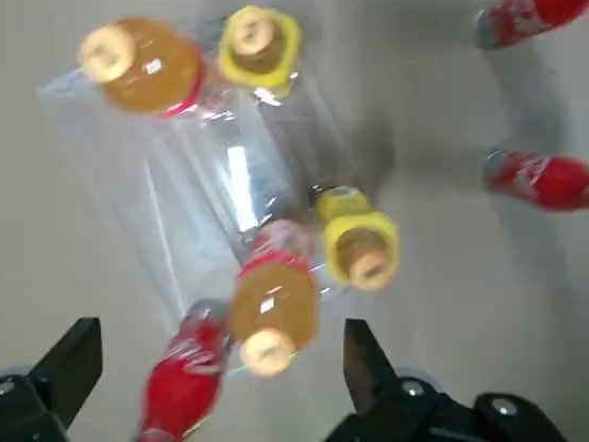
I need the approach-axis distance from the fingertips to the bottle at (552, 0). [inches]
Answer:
Estimated 8.8 in.
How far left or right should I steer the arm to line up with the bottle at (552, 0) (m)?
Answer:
Roughly 0.263 m right for the bottle at (552, 0).
